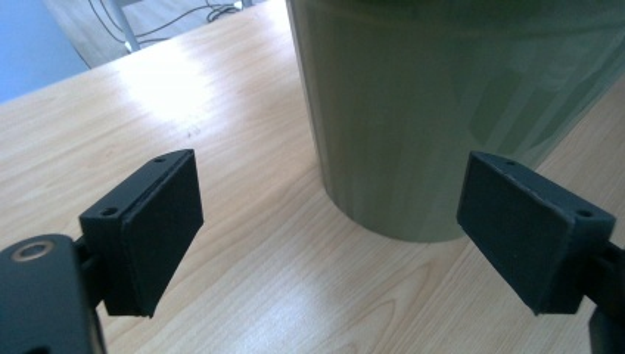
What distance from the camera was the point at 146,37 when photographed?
6.220ft

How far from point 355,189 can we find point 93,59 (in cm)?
205.4

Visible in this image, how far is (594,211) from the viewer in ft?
0.214

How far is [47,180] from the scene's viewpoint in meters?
0.314

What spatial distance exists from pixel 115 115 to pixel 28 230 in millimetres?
157

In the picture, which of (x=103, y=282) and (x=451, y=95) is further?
(x=451, y=95)

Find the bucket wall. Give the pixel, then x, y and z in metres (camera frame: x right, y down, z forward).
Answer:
(441, 109), at (0.058, -0.030, 0.143)

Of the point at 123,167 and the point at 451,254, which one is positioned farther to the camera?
the point at 123,167

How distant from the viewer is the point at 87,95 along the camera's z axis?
1.345 ft

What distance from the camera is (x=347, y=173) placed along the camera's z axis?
8.58 inches

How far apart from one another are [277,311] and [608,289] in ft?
0.622

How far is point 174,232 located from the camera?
0.086 m

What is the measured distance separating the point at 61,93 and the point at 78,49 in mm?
1841

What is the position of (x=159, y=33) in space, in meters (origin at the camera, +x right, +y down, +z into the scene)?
(-0.923, -0.871, 1.924)

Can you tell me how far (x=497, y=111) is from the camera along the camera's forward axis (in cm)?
13.9

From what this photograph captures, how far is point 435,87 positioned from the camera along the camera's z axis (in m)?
0.135

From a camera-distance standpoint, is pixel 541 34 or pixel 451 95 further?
pixel 451 95

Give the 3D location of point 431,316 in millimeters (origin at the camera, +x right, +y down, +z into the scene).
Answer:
(78, 92, 210)
